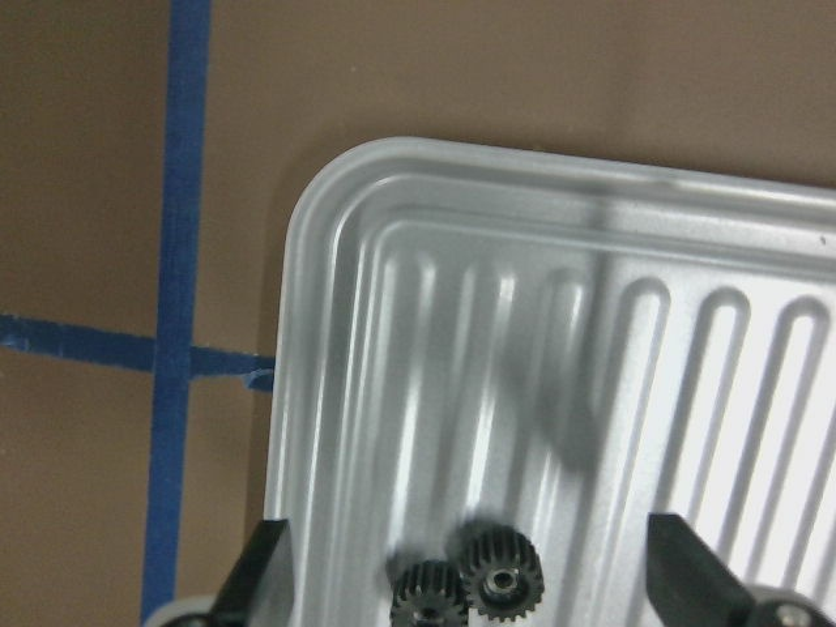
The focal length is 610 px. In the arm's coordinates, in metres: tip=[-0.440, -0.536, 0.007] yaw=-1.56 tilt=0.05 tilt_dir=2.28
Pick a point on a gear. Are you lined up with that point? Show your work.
Gear: pixel (427, 600)
Going straight down, the gripper lands at: (464, 513)
Gap right in the picture ~ -0.010 m
Gap up in the picture ~ -0.019 m
Picture right, in the arm's axes = (cos(yaw), sin(yaw)) = (cos(-1.56), sin(-1.56)) = (0.011, -1.000)
Picture up, in the arm's axes = (-sin(yaw), cos(yaw)) = (1.000, 0.011)
Move = gap right * picture right + gap up * picture up = -0.010 * (0.011, -1.000) + (-0.019) * (1.000, 0.011) = (-0.019, 0.010) m
Goal = tip + move = (-0.440, -0.536) + (-0.019, 0.010) = (-0.459, -0.526) m
Distance to move = sqrt((-0.019)**2 + 0.010**2) = 0.021 m
Lined up (within 0.02 m)? 0.021 >= 0.02, so no
